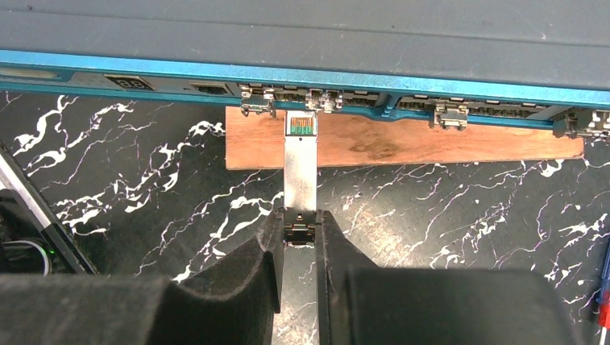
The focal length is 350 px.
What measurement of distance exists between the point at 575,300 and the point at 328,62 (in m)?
0.463

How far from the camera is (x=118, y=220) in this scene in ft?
1.427

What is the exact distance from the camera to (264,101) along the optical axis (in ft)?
0.473

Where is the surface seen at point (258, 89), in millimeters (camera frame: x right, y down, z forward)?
(-19, -34, 143)

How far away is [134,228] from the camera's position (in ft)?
1.420

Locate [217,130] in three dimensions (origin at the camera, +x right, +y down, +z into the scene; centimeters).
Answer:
(-11.0, -5.3, 44.3)

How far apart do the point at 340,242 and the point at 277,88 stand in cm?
6.9

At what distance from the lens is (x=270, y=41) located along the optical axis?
4.85 inches

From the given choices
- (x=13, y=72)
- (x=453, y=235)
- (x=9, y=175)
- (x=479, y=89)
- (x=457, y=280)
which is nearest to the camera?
(x=457, y=280)

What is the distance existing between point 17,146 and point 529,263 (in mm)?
652

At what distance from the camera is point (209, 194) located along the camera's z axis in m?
0.434

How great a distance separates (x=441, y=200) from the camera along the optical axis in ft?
1.383

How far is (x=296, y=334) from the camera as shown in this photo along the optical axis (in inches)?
16.10

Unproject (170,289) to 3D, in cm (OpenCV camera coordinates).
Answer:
(-1.5, 1.3, 3.9)

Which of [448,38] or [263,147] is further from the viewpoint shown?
[263,147]

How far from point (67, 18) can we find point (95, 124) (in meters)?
0.367

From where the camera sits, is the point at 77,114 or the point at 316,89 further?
the point at 77,114

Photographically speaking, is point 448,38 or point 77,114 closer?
point 448,38

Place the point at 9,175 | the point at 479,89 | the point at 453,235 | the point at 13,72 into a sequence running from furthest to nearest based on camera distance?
the point at 9,175
the point at 453,235
the point at 13,72
the point at 479,89

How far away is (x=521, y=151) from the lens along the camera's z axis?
1.350 ft

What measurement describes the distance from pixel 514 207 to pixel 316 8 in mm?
401

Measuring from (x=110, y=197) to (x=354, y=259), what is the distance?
1.418 feet

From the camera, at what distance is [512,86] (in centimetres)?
11.5
